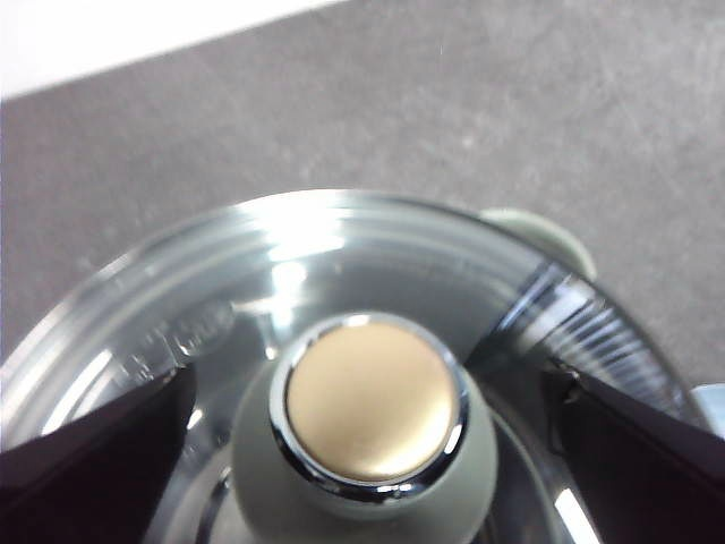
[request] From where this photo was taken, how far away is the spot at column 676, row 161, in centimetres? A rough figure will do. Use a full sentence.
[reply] In this image, the depth of the spot at column 676, row 161 is roughly 48 centimetres.
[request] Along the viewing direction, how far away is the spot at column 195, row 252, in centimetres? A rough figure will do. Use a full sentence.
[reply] In camera coordinates, the spot at column 195, row 252 has a depth of 21 centimetres.
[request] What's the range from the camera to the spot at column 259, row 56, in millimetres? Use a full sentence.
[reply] The estimated depth of the spot at column 259, row 56 from the camera is 555 millimetres.
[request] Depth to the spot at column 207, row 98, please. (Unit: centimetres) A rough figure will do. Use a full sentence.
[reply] From the lens, the spot at column 207, row 98 is about 50 centimetres away.
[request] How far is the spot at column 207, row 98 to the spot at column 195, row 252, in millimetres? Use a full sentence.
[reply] A straight line from the spot at column 207, row 98 to the spot at column 195, row 252 would be 344 millimetres long.
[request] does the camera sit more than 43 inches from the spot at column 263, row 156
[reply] No.
